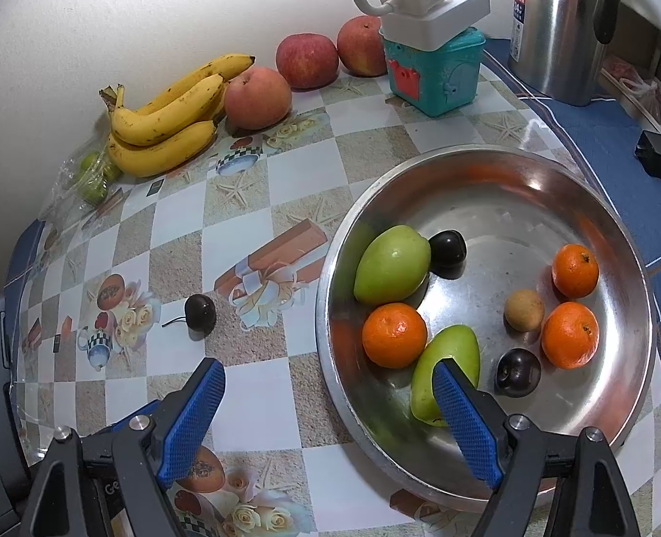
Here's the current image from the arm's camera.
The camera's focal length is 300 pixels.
Question: depth from camera for the spot at (x=231, y=418)
Answer: 17.8 cm.

Question: Tell me the distance between the camera and the spot at (x=159, y=432).
Answer: 6.4 cm.

Question: Length of the straight line joining the steel bowl at (x=512, y=167) and the spot at (x=452, y=93)? (Use "null" if it's out of view.)
Answer: 10.0 cm.

Question: Where in the image do you see the teal box, and how far from the camera (in centimeters)? (Use "null" if it's out of view.)
Answer: (x=433, y=70), 19.9 cm

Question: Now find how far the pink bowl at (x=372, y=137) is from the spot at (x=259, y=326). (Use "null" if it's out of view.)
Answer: null

